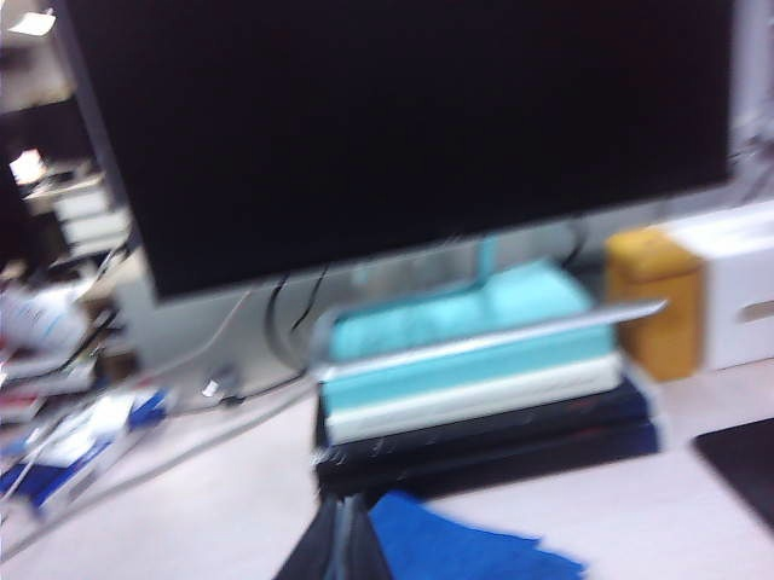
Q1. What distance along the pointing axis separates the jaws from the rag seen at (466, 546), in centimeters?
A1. Close to 18.1 centimeters.

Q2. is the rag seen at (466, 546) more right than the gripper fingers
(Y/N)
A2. Y

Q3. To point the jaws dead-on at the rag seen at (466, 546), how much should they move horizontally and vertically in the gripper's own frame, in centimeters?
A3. It's 5.7 centimeters to the right and 28.5 centimeters down in the gripper's frame.

